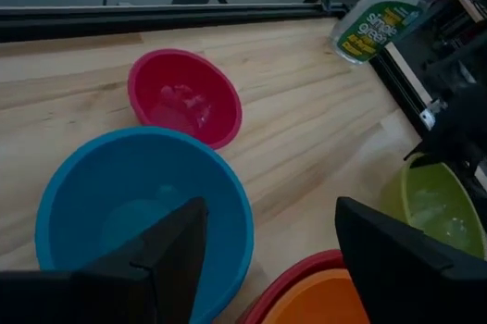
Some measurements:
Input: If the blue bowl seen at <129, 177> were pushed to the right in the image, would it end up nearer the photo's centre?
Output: yes
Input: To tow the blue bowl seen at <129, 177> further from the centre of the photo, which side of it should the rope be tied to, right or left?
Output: left
